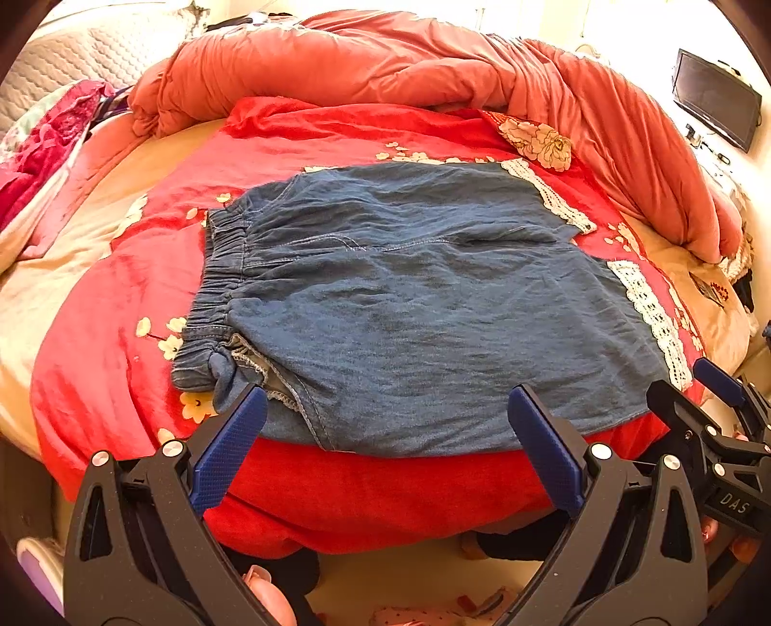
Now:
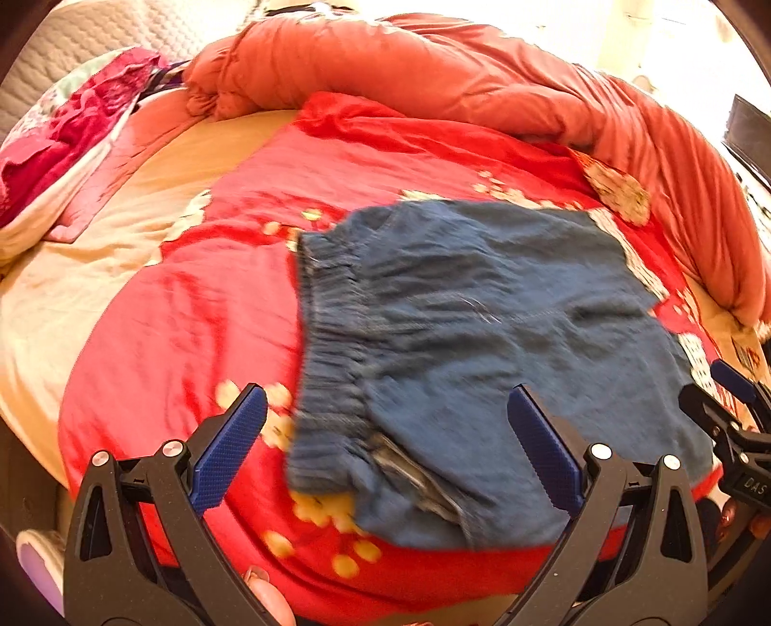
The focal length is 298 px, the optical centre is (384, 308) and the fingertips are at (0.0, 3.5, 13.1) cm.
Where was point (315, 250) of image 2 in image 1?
[217, 220]
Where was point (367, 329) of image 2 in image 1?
[244, 266]
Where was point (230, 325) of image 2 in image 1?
[151, 282]
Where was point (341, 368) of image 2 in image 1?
[219, 294]
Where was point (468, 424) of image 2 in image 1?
[318, 327]
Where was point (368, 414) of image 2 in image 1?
[230, 321]
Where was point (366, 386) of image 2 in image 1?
[233, 302]
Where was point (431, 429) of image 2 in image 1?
[280, 330]
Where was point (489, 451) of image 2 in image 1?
[338, 350]
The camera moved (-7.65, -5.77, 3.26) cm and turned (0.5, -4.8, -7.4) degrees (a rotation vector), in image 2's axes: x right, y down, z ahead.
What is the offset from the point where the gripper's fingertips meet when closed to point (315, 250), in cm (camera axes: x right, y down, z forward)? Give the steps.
Same point in image 1: (217, 220)
Lens distortion: too large to triangulate
Depth: about 23.8 cm
Right of the camera: about -5.7 cm
Down from the camera: about -4.7 cm
Offset = (right, down, depth) - fingertips = (-5.7, -4.7, 23.8) - (0.0, 3.5, 13.1) = (-5.7, -8.2, 10.7) cm
Would the fingertips close on that exact spot? no
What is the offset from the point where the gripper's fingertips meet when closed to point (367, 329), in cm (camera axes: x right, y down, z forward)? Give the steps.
Same point in image 1: (244, 266)
Lens distortion: too large to triangulate
Depth: about 19.3 cm
Right of the camera = (x - centre x) * depth / focal length = (367 - 384) * 19.3 / 298 = -1.1 cm
Down from the camera = (y - centre y) * depth / focal length = (329 - 308) * 19.3 / 298 = 1.4 cm
Offset = (right, down, depth) - fingertips = (-1.1, 1.4, 19.3) - (0.0, 3.5, 13.1) = (-1.1, -2.1, 6.2) cm
Would the fingertips close on that exact spot? no
